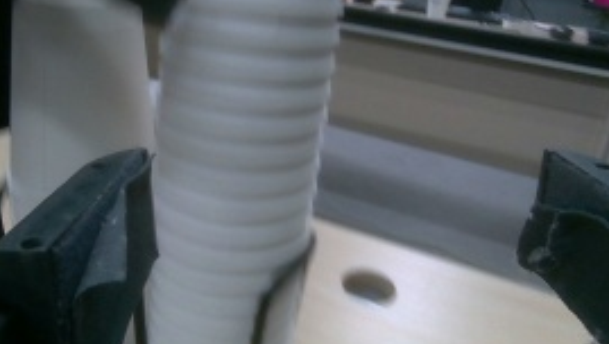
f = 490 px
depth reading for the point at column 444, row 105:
62 inches.
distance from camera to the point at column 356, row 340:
15 inches.
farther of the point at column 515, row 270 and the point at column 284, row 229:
The point at column 515, row 270.
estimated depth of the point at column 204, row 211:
9 inches.
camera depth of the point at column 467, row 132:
63 inches.
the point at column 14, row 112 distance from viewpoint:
10 inches.
